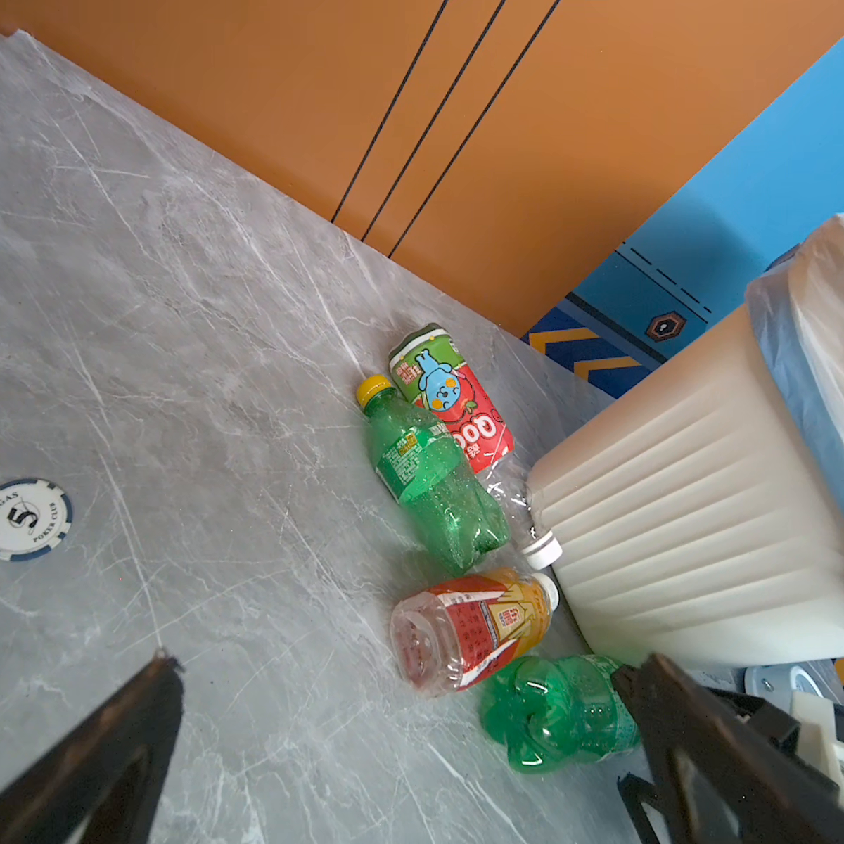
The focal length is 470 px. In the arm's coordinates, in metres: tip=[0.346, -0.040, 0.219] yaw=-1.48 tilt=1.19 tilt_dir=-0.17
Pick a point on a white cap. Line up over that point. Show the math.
White cap: at (542, 552)
Where the gripper would land: (179, 758)
Offset right in the image ≈ 0.232 m
Offset up in the image ≈ 0.132 m
Image right, in the arm's axes = (cos(yaw), sin(yaw)) = (cos(-1.48), sin(-1.48)) = (0.091, -0.996)
Image up, in the arm's axes = (-sin(yaw), cos(yaw)) = (0.996, 0.091)
Move = offset right × image right + offset up × image up = 0.232 × (0.091, -0.996) + 0.132 × (0.996, 0.091) = (0.153, -0.219) m
Target = tip + move = (0.346, -0.040) + (0.153, -0.219) = (0.499, -0.259) m
Distance to move = √(0.153² + (-0.219)²) = 0.267 m
Already lined up (within 0.02 m)? 0.267 ≥ 0.02, so no
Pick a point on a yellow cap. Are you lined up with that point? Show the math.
Yellow cap: at (378, 382)
Where the gripper would land: (179, 758)
Offset right in the image ≈ 0.082 m
Offset up in the image ≈ 0.239 m
Image right, in the arm's axes = (cos(yaw), sin(yaw)) = (cos(-1.48), sin(-1.48)) = (0.091, -0.996)
Image up, in the arm's axes = (-sin(yaw), cos(yaw)) = (0.996, 0.091)
Move = offset right × image right + offset up × image up = 0.082 × (0.091, -0.996) + 0.239 × (0.996, 0.091) = (0.246, -0.060) m
Target = tip + move = (0.346, -0.040) + (0.246, -0.060) = (0.592, -0.100) m
Distance to move = √(0.246² + (-0.060)²) = 0.253 m
Lined up (within 0.02 m)? 0.253 ≥ 0.02, so no
